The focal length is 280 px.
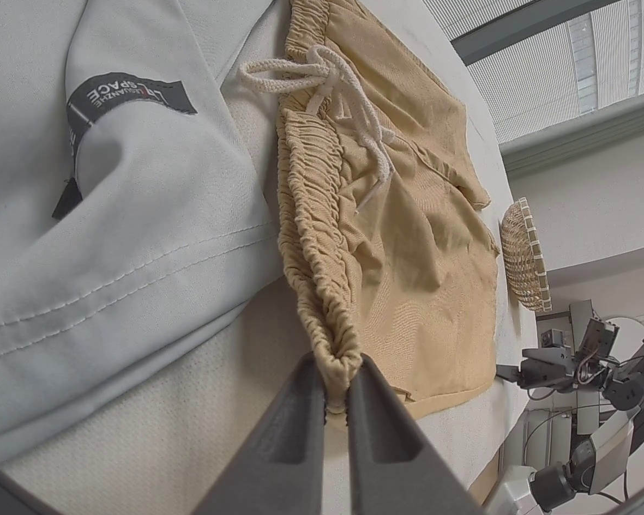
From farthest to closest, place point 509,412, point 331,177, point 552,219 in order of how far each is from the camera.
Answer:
point 552,219
point 509,412
point 331,177

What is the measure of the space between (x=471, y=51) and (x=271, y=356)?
1.576 metres

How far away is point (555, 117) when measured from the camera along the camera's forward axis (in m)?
1.362

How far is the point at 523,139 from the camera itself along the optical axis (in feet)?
4.890

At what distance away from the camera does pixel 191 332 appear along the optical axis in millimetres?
92

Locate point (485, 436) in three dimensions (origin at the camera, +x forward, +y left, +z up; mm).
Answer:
(339, -225, -264)

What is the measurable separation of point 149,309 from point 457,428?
0.327 meters

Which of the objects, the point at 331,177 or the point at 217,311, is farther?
the point at 331,177

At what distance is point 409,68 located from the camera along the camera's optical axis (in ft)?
0.731

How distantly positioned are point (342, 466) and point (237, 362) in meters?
0.097

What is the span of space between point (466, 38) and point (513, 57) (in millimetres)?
272

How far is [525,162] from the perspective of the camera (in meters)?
1.628

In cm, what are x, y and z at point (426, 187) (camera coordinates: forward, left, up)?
(24.0, -9.5, 6.2)

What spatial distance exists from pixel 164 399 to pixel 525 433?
8.868 feet

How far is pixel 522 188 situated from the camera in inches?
70.48

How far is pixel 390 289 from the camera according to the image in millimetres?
183

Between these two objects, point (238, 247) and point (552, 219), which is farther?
point (552, 219)

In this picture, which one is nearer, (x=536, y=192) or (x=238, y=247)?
(x=238, y=247)

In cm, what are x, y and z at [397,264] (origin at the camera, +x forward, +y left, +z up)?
(19.1, -5.2, -0.5)

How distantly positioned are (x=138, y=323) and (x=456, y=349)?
0.270 meters

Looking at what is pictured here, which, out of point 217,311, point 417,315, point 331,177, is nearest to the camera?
point 217,311

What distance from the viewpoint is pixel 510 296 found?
562 mm

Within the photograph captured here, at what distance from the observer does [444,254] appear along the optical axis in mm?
261
